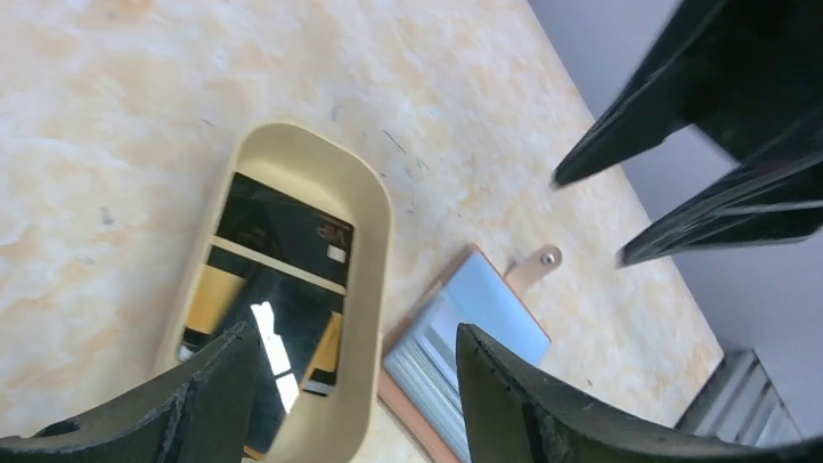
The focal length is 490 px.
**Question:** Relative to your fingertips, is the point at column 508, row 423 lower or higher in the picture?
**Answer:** lower

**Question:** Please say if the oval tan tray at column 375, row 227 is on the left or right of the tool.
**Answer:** right

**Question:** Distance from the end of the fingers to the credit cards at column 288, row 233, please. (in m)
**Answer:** 0.156

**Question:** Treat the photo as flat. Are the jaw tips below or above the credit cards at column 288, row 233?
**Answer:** below

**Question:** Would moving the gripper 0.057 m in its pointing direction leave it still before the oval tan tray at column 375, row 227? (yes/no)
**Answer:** yes

